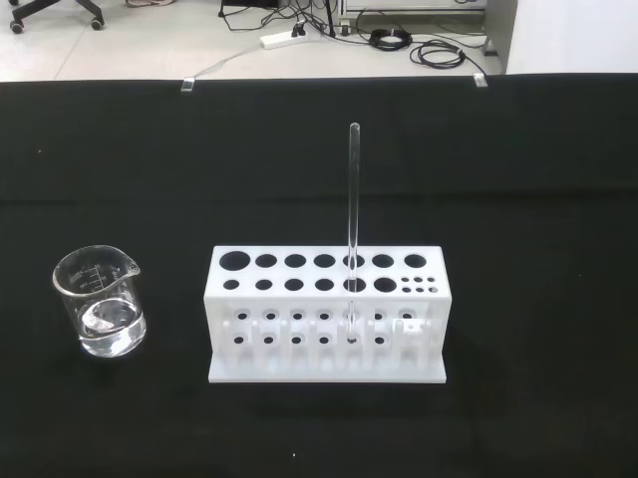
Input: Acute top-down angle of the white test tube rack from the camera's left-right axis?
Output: approx. 2 degrees
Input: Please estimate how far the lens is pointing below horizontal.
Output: approx. 42 degrees
